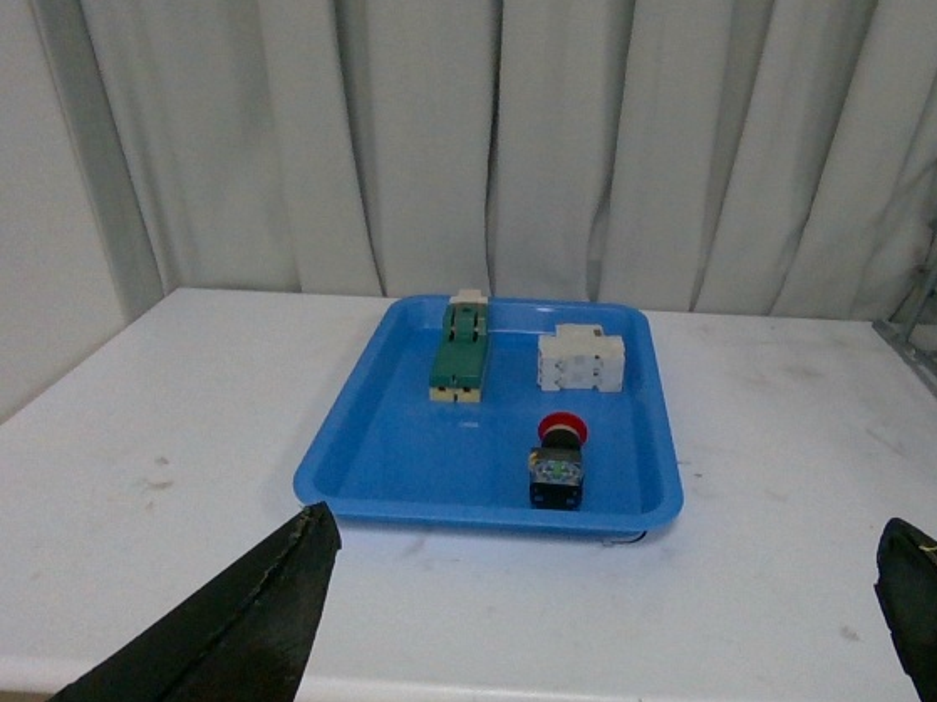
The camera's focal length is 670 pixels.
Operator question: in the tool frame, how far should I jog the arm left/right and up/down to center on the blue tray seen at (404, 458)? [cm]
11.0 cm to the left, 25.0 cm down
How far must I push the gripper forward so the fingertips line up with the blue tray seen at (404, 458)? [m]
0.341 m
